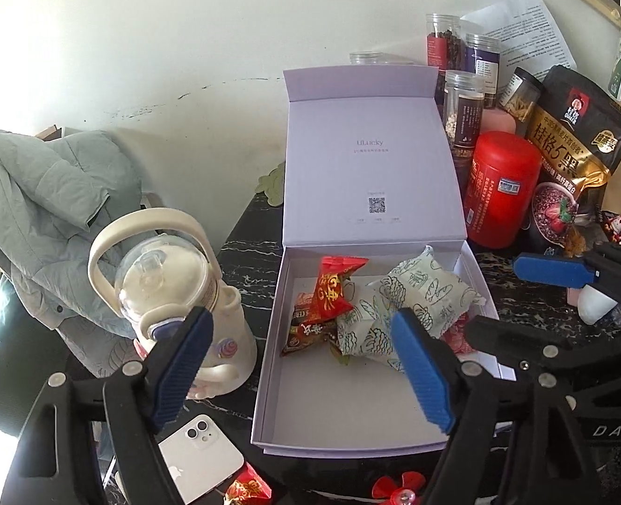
> How much distance separates the camera from the dark marbled table @ (246, 249)?
43.1cm
> Give me the range from the camera to the darker brown wrapper @ (307, 335).
26.6cm
> From the viewpoint of this shot, is pixel (504, 167) under 40cm away? Reply YES or NO.
YES
> Can you tell me whether the loop handle @ (150, 220) or pixel (346, 474) is closer to the camera?
the loop handle @ (150, 220)
> Find the distance between pixel (316, 254) and the camera.
34.4cm
> Check which of pixel (440, 43) and pixel (158, 132) is farther from the camera.
pixel (158, 132)
